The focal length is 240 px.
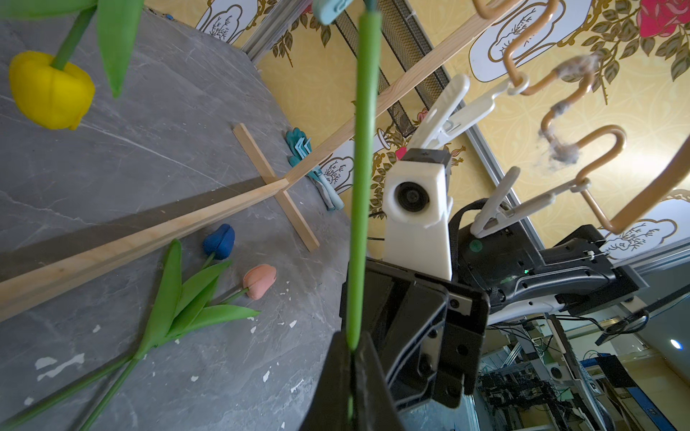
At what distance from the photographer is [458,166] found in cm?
67.6

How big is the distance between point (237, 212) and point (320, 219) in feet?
0.776

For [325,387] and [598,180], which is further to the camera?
[598,180]

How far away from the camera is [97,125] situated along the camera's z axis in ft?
0.903

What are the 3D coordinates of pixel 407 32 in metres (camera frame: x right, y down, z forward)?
(0.149, -0.406, 0.593)

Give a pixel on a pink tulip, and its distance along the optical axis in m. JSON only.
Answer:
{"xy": [260, 280], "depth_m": 0.320}

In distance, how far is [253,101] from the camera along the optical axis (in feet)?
1.937

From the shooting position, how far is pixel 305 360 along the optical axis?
0.357 meters

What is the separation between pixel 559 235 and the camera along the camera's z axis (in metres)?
0.656

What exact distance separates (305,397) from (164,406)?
0.175 m

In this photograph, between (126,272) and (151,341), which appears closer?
(151,341)

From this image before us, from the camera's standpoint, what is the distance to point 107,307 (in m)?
0.211

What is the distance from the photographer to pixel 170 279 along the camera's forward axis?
0.246 metres

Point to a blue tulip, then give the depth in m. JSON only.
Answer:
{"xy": [220, 241], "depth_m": 0.295}

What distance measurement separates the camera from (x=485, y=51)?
59.6cm

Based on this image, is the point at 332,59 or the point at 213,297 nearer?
the point at 213,297

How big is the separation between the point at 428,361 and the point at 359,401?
0.308 feet

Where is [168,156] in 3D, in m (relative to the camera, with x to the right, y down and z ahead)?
(-0.245, -0.068, 0.330)

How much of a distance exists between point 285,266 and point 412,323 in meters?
0.318
